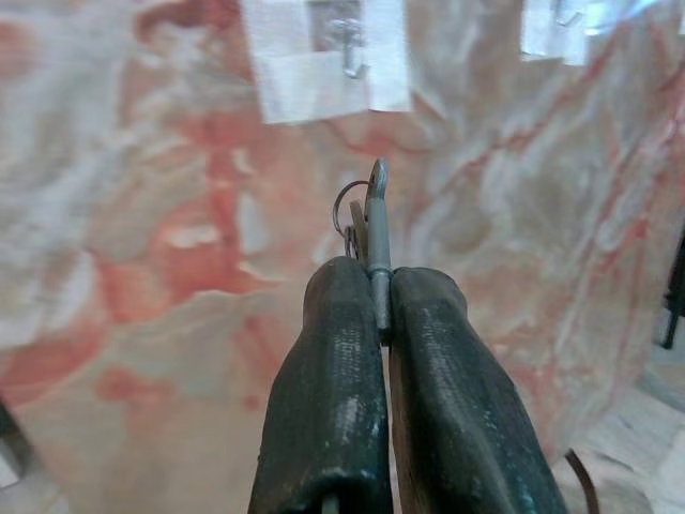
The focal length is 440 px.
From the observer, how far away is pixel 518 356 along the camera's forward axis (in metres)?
0.484

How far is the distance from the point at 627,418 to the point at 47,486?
1185 mm

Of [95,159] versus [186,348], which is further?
[186,348]

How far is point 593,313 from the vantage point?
1.920 feet

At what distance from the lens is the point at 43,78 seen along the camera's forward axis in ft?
0.531

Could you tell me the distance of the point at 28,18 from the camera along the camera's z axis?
15.4cm

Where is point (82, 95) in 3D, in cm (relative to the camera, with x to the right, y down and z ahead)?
(-10.4, -6.4, 17.1)

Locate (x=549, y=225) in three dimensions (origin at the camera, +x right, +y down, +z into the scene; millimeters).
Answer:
(203, -32, 431)

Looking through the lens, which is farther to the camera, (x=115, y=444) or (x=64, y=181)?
(x=115, y=444)

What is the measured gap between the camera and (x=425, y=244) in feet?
1.063

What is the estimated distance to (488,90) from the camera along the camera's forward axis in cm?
31.1

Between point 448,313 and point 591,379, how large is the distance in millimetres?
730

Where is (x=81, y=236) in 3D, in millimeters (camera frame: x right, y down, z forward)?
(-113, -9, 186)

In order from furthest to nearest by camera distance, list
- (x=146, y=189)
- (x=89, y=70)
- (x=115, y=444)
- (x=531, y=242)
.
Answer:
(x=531, y=242) → (x=115, y=444) → (x=146, y=189) → (x=89, y=70)

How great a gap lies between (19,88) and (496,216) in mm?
326

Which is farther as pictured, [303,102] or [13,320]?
[303,102]

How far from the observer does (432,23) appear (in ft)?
0.853

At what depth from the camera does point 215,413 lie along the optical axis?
0.846 feet

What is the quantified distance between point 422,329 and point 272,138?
17.8cm

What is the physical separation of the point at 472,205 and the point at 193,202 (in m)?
0.219

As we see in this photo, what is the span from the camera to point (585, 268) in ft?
1.710

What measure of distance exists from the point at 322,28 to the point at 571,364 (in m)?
0.562

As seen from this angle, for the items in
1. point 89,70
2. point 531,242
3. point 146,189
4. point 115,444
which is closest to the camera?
point 89,70
